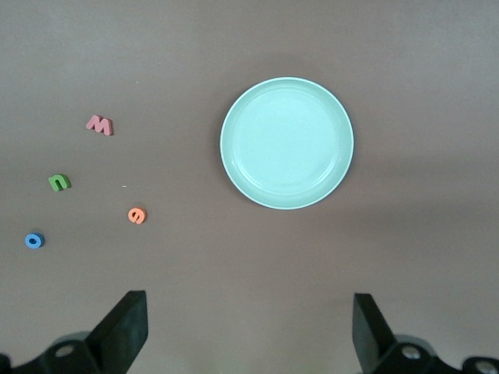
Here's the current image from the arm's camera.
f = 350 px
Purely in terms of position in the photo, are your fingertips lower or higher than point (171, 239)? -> lower
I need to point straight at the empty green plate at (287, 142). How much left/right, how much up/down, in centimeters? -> right 3.1 centimeters, then up 6.1 centimeters
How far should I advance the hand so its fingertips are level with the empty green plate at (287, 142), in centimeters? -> 38.9 centimeters
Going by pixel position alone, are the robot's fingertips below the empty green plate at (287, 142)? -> yes
